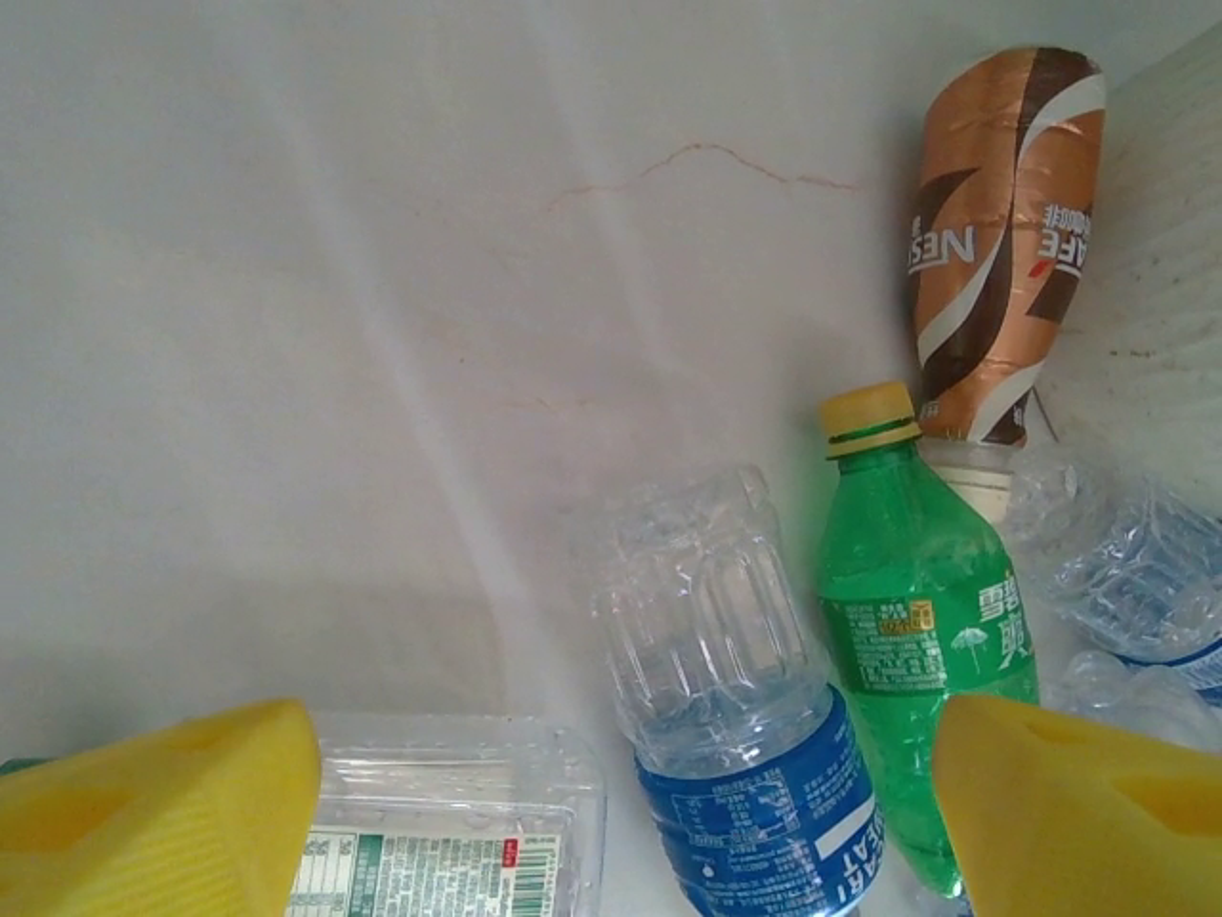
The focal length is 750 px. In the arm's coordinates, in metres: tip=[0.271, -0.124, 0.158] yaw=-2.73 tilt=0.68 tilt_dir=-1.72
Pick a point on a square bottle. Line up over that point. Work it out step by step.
Square bottle: at (449, 824)
Spot straight below the gripper: (440, 626)
Gap right in the image ~ -0.007 m
Gap up in the image ~ -0.036 m
Image right, in the arm's axes = (cos(yaw), sin(yaw)) = (cos(-2.73), sin(-2.73)) = (-0.916, -0.400)
Image up, in the arm's axes = (-sin(yaw), cos(yaw)) = (0.400, -0.916)
Move = gap right * image right + gap up * image up = -0.007 * (-0.916, -0.400) + (-0.036) * (0.400, -0.916) = (-0.008, 0.036) m
Goal = tip + move = (0.271, -0.124) + (-0.008, 0.036) = (0.263, -0.088) m
Length of the move = sqrt((-0.008)**2 + 0.036**2) = 0.037 m
Lined up before moving (within 0.02 m)? 0.037 >= 0.02, so no
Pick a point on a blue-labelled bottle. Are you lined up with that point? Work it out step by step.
Blue-labelled bottle: at (736, 726)
Spot straight below the gripper: (440, 626)
Gap right in the image ~ 0.067 m
Gap up in the image ~ -0.024 m
Image right, in the arm's axes = (cos(yaw), sin(yaw)) = (cos(-2.73), sin(-2.73)) = (-0.916, -0.400)
Image up, in the arm's axes = (-sin(yaw), cos(yaw)) = (0.400, -0.916)
Move = gap right * image right + gap up * image up = 0.067 * (-0.916, -0.400) + (-0.024) * (0.400, -0.916) = (-0.071, -0.005) m
Goal = tip + move = (0.271, -0.124) + (-0.071, -0.005) = (0.200, -0.129) m
Length of the move = sqrt((-0.071)**2 + (-0.005)**2) = 0.071 m
Lined up (within 0.02 m)? 0.071 >= 0.02, so no
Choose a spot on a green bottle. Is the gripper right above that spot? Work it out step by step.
Green bottle: at (917, 652)
Spot straight below the gripper: (440, 626)
Gap right in the image ~ 0.132 m
Gap up in the image ~ -0.010 m
Image right, in the arm's axes = (cos(yaw), sin(yaw)) = (cos(-2.73), sin(-2.73)) = (-0.916, -0.400)
Image up, in the arm's axes = (-sin(yaw), cos(yaw)) = (0.400, -0.916)
Move = gap right * image right + gap up * image up = 0.132 * (-0.916, -0.400) + (-0.010) * (0.400, -0.916) = (-0.125, -0.044) m
Goal = tip + move = (0.271, -0.124) + (-0.125, -0.044) = (0.146, -0.168) m
Length of the move = sqrt((-0.125)**2 + (-0.044)**2) = 0.133 m
Lined up (within 0.02 m)? 0.133 >= 0.02, so no
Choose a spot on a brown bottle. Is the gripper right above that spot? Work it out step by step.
Brown bottle: at (993, 230)
Spot straight below the gripper: (440, 626)
Gap right in the image ~ 0.175 m
Gap up in the image ~ 0.126 m
Image right, in the arm's axes = (cos(yaw), sin(yaw)) = (cos(-2.73), sin(-2.73)) = (-0.916, -0.400)
Image up, in the arm's axes = (-sin(yaw), cos(yaw)) = (0.400, -0.916)
Move = gap right * image right + gap up * image up = 0.175 * (-0.916, -0.400) + 0.126 * (0.400, -0.916) = (-0.110, -0.185) m
Goal = tip + move = (0.271, -0.124) + (-0.110, -0.185) = (0.161, -0.309) m
Length of the move = sqrt((-0.110)**2 + (-0.185)**2) = 0.215 m
Lined up (within 0.02 m)? 0.215 >= 0.02, so no
